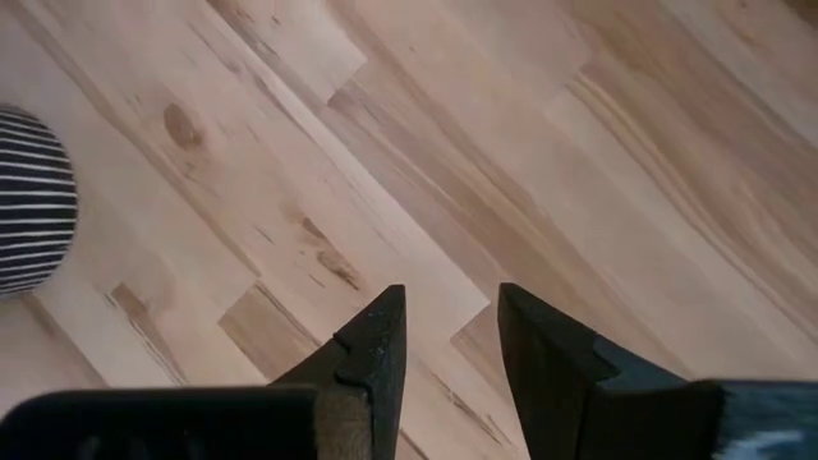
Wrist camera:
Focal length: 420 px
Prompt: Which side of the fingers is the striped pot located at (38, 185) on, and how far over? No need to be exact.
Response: Maybe 9 inches left.

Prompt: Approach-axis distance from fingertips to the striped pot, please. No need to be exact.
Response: The striped pot: 5 inches.

